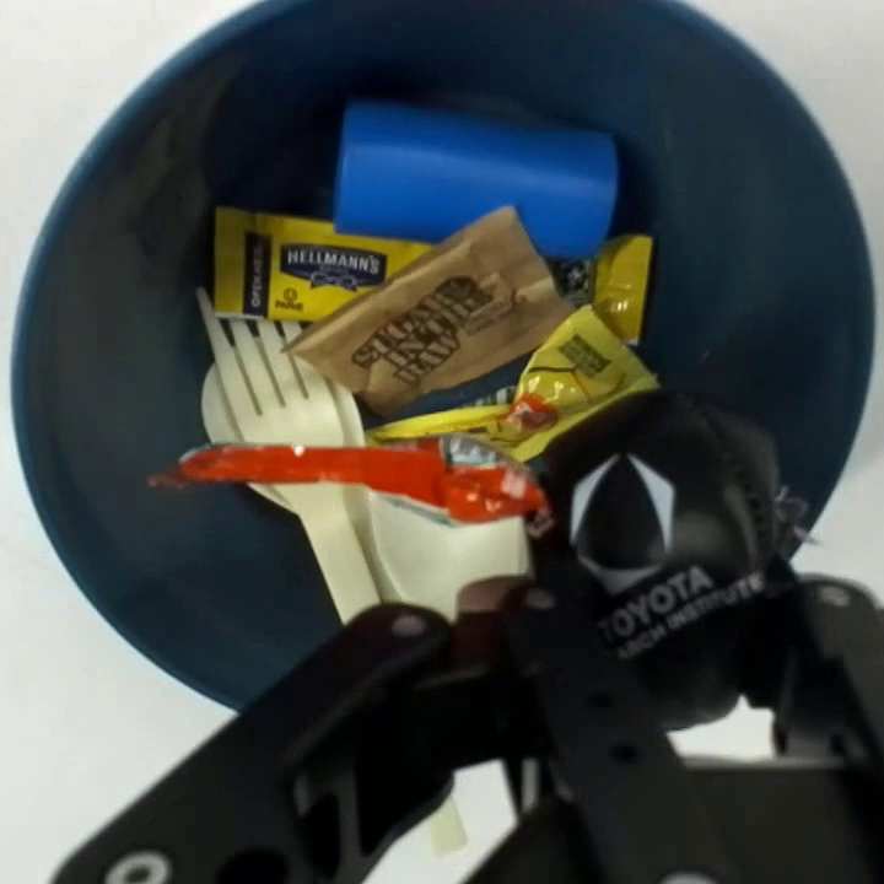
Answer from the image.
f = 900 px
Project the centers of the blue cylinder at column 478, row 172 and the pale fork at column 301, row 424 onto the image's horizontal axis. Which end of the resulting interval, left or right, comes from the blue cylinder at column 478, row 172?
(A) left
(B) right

B

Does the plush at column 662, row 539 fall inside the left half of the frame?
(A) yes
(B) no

B

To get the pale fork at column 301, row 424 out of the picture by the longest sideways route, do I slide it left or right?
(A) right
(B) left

A

